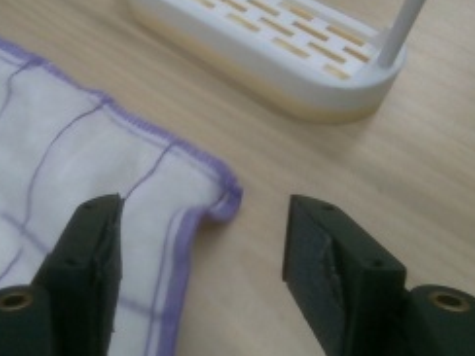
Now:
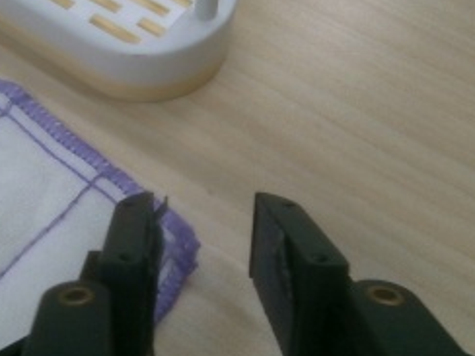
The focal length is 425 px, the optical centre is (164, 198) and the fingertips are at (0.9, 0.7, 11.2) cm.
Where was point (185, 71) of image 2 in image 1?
[364, 103]
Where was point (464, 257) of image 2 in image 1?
out of view
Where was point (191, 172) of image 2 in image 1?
[364, 175]
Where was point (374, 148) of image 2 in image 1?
out of view
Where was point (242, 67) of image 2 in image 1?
[399, 105]
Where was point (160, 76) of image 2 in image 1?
[345, 106]
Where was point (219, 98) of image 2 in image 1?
[381, 126]
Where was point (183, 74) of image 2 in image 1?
[361, 106]
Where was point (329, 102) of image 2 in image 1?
[472, 135]
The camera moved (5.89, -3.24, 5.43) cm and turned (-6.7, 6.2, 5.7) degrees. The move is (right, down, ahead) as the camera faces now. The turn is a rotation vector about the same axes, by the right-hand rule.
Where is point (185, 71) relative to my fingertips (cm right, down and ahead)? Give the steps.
Same point in image 1: (364, 103)
Lens distortion: small
Without the rotation = (364, 103) rotated by (6.7, -6.2, -5.7) degrees = (304, 37)
Shift in x = 304 - 185 = 119 px
Pixels from centre = 304 - 164 = 140 px
Depth = (focal length * move right - pixels from centre * move ahead) / shift = (425 * 5.89 - 140 * 5.43) / 119 = (2503.25 - 760.2) / 119 = 1743.05 / 119 = 14.6 cm
Right of the camera = (x - centre x) * depth / focal length = (185 - 164) * 14.6 / 425 = 0.7 cm
Down from the camera = (y - centre y) * depth / focal length = (71 - 198) * 14.6 / 425 = -4.4 cm
From the fingertips = (right, down, depth) - fingertips = (0.7, -4.4, 14.6) - (0.9, 0.7, 11.2) = (-0.2, -5.1, 3.4) cm
Would the fingertips close on that exact spot? no
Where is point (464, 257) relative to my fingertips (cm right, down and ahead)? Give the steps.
Same point in image 1: out of view, so can't triangulate
Estimated depth ≈ 13.4 cm
Right of the camera = (x - centre x) * depth / focal length = (464 - 164) * 13.4 / 425 = 9.5 cm
Down from the camera = (y - centre y) * depth / focal length = (257 - 198) * 13.4 / 425 = 1.9 cm
From the fingertips = (right, down, depth) - fingertips = (9.5, 1.9, 13.4) - (0.9, 0.7, 11.2) = (8.6, 1.2, 2.2) cm
Would the fingertips close on that exact spot? no
